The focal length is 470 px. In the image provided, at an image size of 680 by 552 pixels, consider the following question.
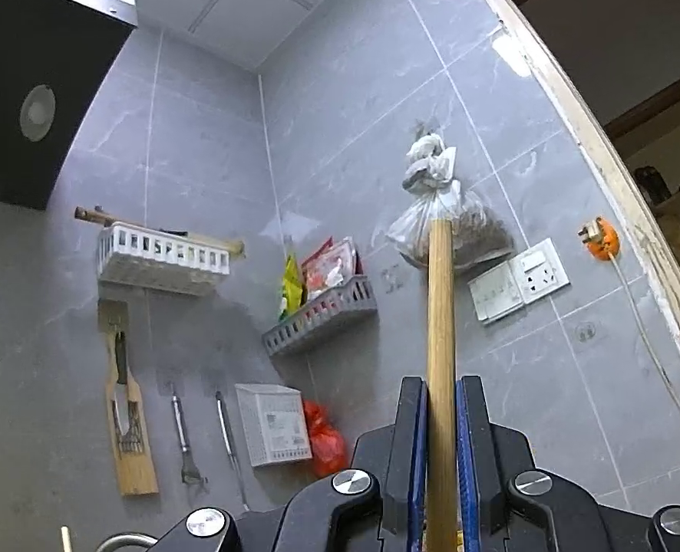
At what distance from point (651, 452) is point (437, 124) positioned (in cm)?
74.3

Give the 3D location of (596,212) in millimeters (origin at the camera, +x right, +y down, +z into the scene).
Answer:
(410, -103, 676)

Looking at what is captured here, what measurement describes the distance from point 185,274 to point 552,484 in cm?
87.1

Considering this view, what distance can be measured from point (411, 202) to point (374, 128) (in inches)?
9.38

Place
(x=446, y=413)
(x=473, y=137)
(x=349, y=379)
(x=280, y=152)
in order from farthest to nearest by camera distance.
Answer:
1. (x=280, y=152)
2. (x=349, y=379)
3. (x=473, y=137)
4. (x=446, y=413)

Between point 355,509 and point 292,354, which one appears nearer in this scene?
point 355,509

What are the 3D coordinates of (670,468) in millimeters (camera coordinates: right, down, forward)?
(470, 294, 526)

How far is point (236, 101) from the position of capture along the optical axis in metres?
1.382

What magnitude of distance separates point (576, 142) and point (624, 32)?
1278 millimetres

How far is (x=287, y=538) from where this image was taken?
0.223 ft

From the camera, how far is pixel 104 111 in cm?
99.2

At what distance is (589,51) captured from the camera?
1586mm

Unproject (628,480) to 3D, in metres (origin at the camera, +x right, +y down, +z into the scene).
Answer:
(0.421, 0.319, 0.568)

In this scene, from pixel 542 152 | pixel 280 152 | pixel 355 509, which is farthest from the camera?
pixel 280 152

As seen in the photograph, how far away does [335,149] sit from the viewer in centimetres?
115.1

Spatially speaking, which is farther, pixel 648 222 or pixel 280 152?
pixel 280 152

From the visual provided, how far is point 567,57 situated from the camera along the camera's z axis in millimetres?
1625

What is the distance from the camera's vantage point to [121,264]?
2.586 feet

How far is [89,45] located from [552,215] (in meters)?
0.764

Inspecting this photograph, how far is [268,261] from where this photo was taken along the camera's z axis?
1177 mm

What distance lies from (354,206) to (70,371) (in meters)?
0.695

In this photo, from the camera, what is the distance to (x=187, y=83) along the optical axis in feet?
4.096

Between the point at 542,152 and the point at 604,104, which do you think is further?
the point at 604,104
